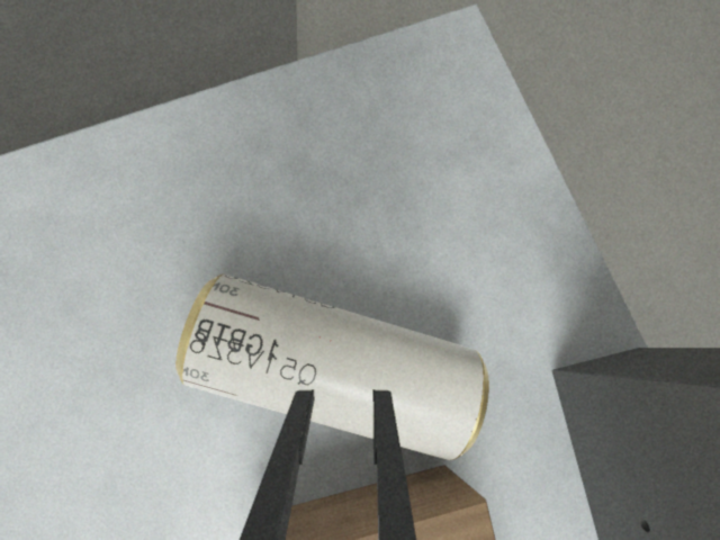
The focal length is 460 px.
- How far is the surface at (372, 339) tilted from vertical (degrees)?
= 52
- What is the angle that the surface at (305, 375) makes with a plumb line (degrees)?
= 76
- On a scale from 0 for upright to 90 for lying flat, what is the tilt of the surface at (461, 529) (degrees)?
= 90
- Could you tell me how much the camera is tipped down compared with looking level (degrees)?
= 78
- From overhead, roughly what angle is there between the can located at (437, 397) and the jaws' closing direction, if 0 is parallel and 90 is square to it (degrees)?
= 16
